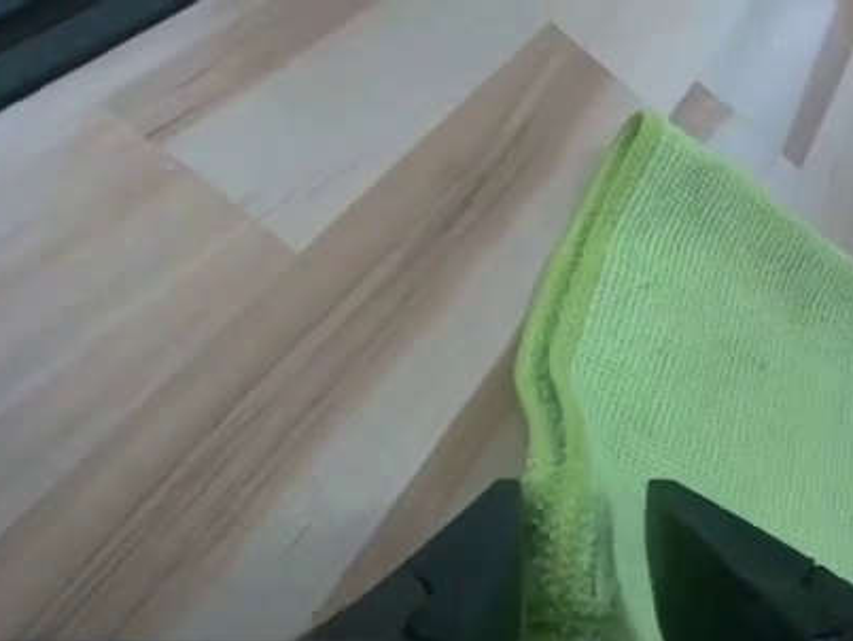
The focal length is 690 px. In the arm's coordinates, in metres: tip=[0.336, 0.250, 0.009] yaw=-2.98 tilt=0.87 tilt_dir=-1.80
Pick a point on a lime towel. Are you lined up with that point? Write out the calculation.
Lime towel: pixel (735, 370)
Where the gripper would land, going straight down: (519, 532)
Error right in the image ≈ 0.058 m
Error up in the image ≈ 0.045 m
Image right, in the arm's axes = (cos(yaw), sin(yaw)) = (cos(-2.98), sin(-2.98)) = (-0.987, -0.161)
Image up, in the arm's axes = (-sin(yaw), cos(yaw)) = (0.161, -0.987)
Move = error right × image right + error up × image up = 0.058 × (-0.987, -0.161) + 0.045 × (0.161, -0.987) = (-0.050, -0.054) m
Goal = tip + move = (0.336, 0.250) + (-0.050, -0.054) = (0.286, 0.196) m
Length of the move = √((-0.050)² + (-0.054)²) = 0.074 m
Lined up (within 0.02 m)? 0.074 ≥ 0.02, so no
